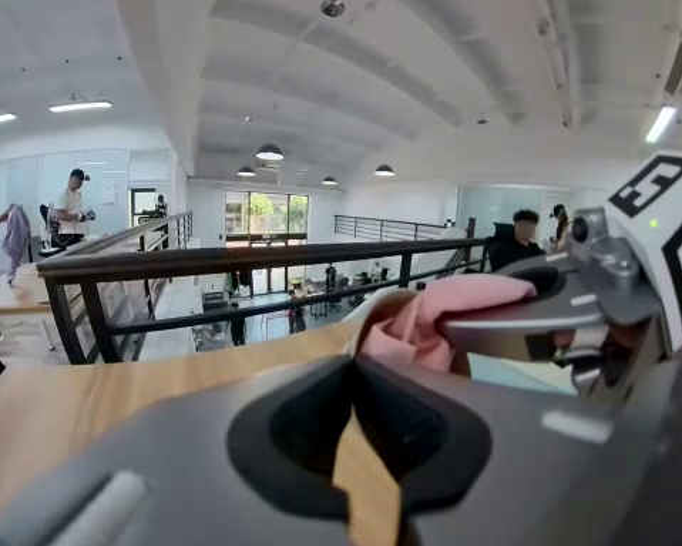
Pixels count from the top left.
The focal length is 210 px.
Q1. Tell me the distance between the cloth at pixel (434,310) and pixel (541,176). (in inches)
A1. 250.1 in.

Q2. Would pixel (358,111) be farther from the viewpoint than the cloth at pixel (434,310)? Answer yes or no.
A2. Yes.

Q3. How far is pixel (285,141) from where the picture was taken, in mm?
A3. 5945 mm.

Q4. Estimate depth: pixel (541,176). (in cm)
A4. 367.3 cm.

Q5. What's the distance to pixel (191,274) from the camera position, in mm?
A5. 624 mm.

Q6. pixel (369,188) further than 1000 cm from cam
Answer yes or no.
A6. No.

